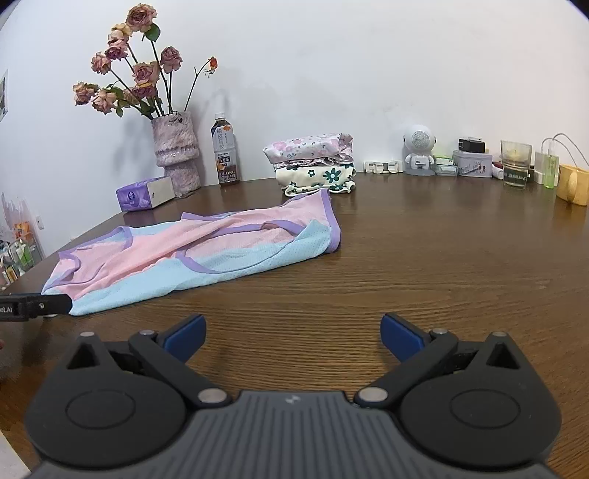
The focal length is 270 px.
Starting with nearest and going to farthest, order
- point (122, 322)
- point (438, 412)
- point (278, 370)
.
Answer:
1. point (438, 412)
2. point (278, 370)
3. point (122, 322)

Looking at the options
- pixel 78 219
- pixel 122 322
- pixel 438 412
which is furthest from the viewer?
pixel 78 219

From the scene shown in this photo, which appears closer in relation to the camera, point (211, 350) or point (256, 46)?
point (211, 350)

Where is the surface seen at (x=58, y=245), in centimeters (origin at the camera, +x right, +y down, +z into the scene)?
(-139.5, -1.8, 118.5)

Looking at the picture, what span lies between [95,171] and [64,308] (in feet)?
3.386

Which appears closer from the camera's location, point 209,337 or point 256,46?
point 209,337

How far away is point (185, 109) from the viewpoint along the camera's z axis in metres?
0.729

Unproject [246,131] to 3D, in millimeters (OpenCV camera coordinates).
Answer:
(-139, -342, 748)

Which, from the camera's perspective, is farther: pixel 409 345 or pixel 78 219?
pixel 78 219

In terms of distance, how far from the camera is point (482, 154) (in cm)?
56.6

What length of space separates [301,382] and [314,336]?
42 mm

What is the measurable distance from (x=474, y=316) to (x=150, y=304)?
29.0 centimetres

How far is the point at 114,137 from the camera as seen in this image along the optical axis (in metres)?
0.834

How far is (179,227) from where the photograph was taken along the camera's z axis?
1.363 feet

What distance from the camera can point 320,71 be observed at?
0.634 meters

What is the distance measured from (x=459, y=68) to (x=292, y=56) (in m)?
0.475

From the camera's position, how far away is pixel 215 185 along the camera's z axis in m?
0.794

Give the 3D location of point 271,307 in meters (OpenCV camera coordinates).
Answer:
(-0.019, 0.049, 0.223)

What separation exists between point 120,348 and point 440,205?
46.4 cm

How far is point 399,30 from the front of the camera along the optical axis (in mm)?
531

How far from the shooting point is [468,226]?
1.058 ft

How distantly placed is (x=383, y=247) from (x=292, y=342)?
0.165 metres

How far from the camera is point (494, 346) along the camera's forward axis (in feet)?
0.226
